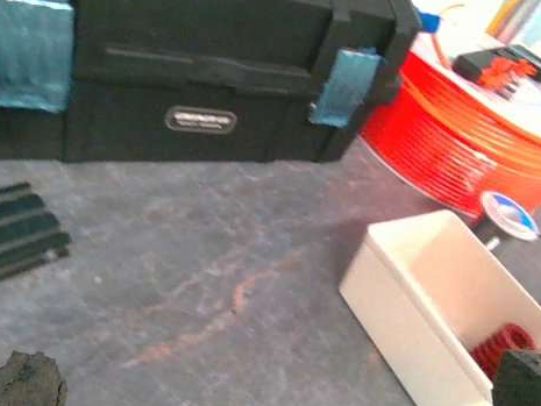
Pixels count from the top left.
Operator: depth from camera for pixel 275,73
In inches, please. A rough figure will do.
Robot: Approximately 15in.
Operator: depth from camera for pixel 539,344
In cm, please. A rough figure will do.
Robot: Approximately 33cm.
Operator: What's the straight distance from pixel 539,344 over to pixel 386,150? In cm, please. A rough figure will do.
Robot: Approximately 29cm.
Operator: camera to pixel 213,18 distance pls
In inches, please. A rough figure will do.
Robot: Approximately 13in.
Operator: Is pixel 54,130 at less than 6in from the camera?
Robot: No.
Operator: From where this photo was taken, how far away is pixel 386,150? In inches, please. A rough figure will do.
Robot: Approximately 22in.
